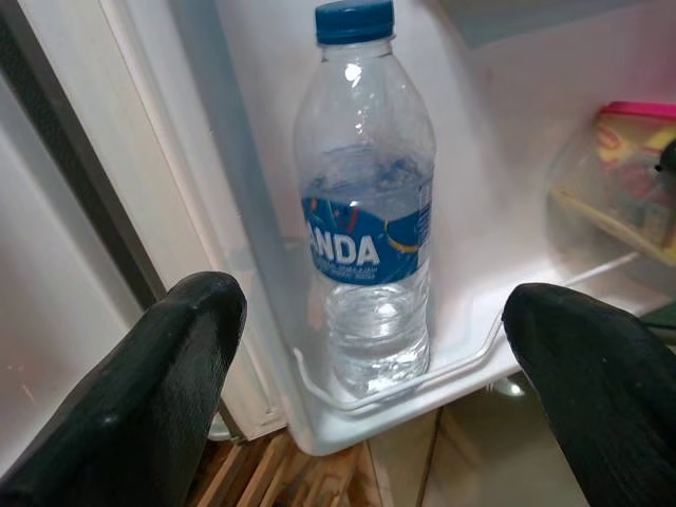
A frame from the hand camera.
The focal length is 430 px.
### depth of the spot at column 458, row 127
(in centimetres) Digits only.
24.1

### Looking at this photo, what's the depth of the spot at column 111, row 202, in centimetres? Digits only.
19.8

### camera to the spot at column 601, row 355 distance pls
(in centimetres) Digits only.
6.9

### How far is the spot at column 273, row 220 located from the spot at column 158, row 143, in centimetres? Digits only.
6.6

### Has the spot at column 336, row 447 got more than 20cm of space between it and the camera? Yes or no?
Yes.

